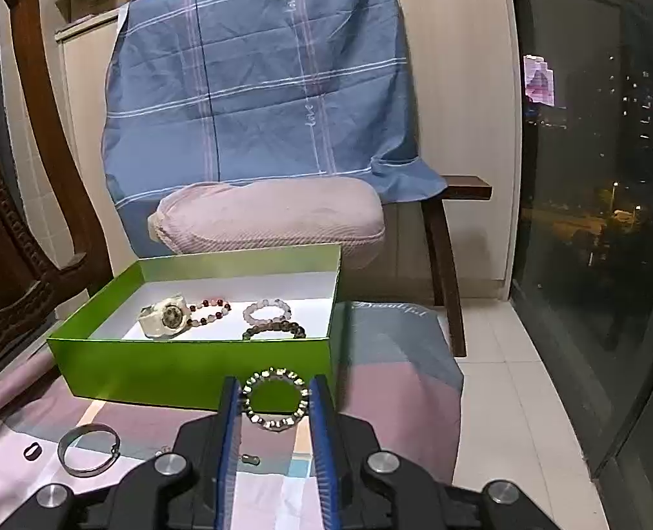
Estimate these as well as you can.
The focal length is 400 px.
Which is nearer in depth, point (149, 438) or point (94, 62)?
point (149, 438)

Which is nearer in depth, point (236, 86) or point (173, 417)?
point (173, 417)

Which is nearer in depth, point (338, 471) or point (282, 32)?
point (338, 471)

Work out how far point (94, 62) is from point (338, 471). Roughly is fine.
156 cm

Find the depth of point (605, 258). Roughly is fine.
73 cm

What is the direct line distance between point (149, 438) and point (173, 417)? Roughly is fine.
3 cm

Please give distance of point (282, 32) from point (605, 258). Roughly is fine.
103 cm

